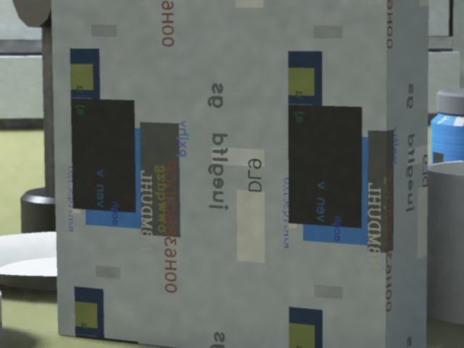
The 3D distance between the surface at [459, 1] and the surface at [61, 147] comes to 148.3 centimetres.
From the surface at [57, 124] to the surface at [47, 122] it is 34.8 centimetres.
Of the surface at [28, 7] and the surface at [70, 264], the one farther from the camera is the surface at [28, 7].
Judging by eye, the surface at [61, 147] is 84.7 centimetres from the camera.
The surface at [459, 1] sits 225.1 centimetres from the camera.
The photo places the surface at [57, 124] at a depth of 84.7 centimetres.
